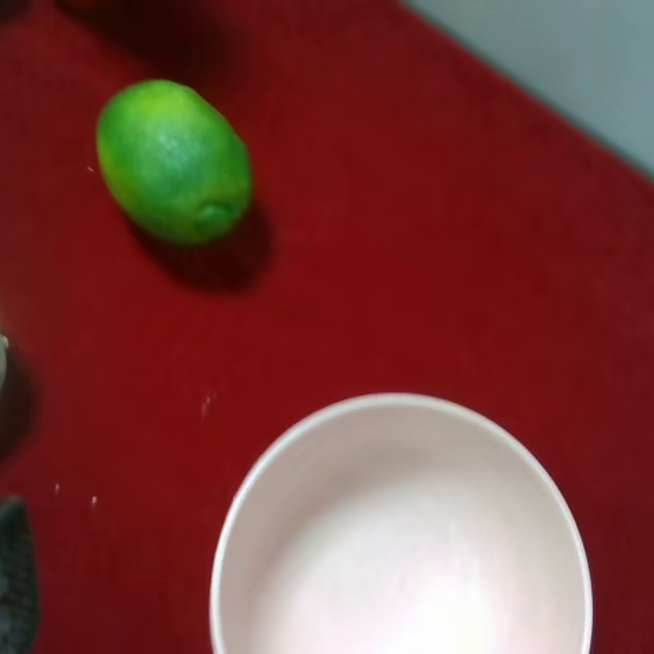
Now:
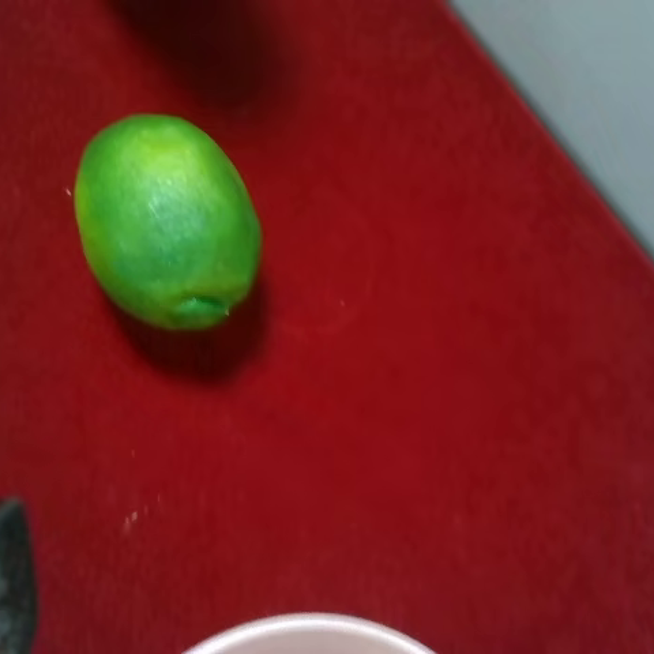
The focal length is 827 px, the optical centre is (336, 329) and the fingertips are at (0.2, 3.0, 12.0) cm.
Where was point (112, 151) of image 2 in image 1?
[120, 112]
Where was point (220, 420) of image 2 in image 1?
[252, 316]
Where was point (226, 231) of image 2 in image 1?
[222, 148]
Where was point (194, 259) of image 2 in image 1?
[203, 172]
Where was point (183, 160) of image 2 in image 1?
[174, 102]
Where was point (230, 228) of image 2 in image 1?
[224, 145]
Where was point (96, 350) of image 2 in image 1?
[141, 281]
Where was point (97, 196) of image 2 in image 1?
[116, 146]
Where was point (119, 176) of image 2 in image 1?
[130, 125]
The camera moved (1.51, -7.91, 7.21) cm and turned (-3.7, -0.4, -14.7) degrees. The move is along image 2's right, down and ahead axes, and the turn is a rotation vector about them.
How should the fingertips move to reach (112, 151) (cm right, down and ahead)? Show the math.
Same point in image 1: (120, 112)
Lens distortion: small
Corrected for the turn = (120, 112) rotated by (3.7, 0.4, 14.7) degrees = (192, 6)
Parallax in y = 6 − 151 = -145 px
Pixels from centre = 6 − 329 = -323 px
Depth = (focal length × move down − pixels from centre × move ahead) / parallax = (827 × (-7.91) − (-323) × 7.21) / (-145) = (-6541.57 − (-2328.83)) / (-145) = -4212.74 / (-145) = 29.1 cm
Right of the camera = (x − centre x) × depth / focal length = (112 − 336) × 29.1 / 827 = -7.9 cm
Down from the camera = (y − centre y) × depth / focal length = (151 − 329) × 29.1 / 827 = -6.3 cm
From the fingertips = (right, down, depth) − fingertips = (-7.9, -6.3, 29.1) − (0.2, 3.0, 12.0) = (-8.1, -9.3, 17.1) cm
If I closed now, would that point be between the fingertips? no
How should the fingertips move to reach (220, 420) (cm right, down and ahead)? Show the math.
Same point in image 1: (252, 316)
Lens distortion: small
Corrected for the turn = (252, 316) rotated by (3.7, 0.4, 14.7) degrees = (270, 243)
Parallax in y = 243 − 420 = -177 px
Pixels from centre = 243 − 329 = -86 px
Depth = (focal length × move down − pixels from centre × move ahead) / parallax = (827 × (-7.91) − (-86) × 7.21) / (-177) = (-6541.57 − (-620.06)) / (-177) = -5921.51 / (-177) = 33.5 cm
Right of the camera = (x − centre x) × depth / focal length = (220 − 336) × 33.5 / 827 = -4.7 cm
Down from the camera = (y − centre y) × depth / focal length = (420 − 329) × 33.5 / 827 = 3.7 cm
From the fingertips = (right, down, depth) − fingertips = (-4.7, 3.7, 33.5) − (0.2, 3.0, 12.0) = (-4.9, 0.7, 21.5) cm
If I closed now, would that point be between the fingertips? no
